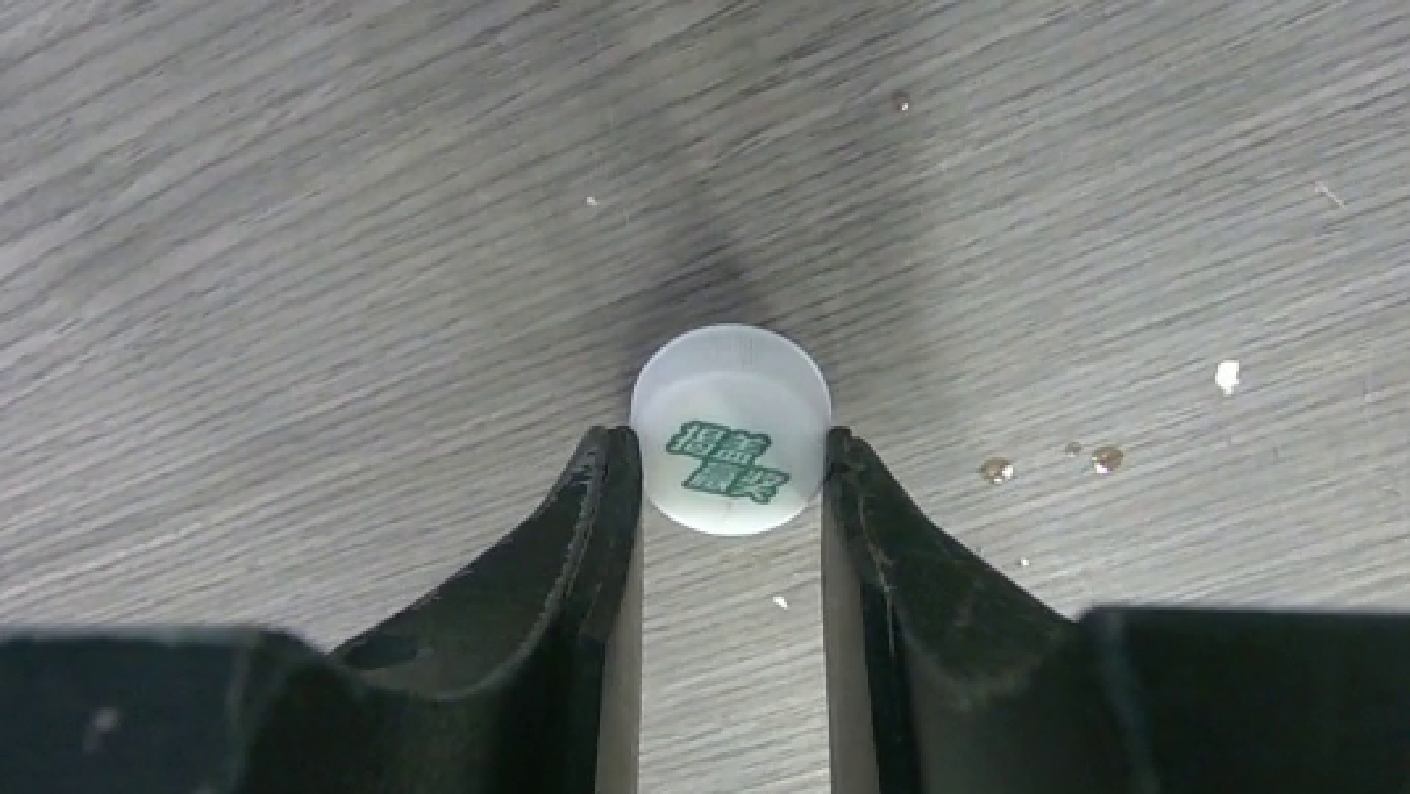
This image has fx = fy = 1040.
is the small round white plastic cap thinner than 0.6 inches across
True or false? false
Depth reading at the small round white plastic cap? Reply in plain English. The depth of the small round white plastic cap is 5.7 inches.
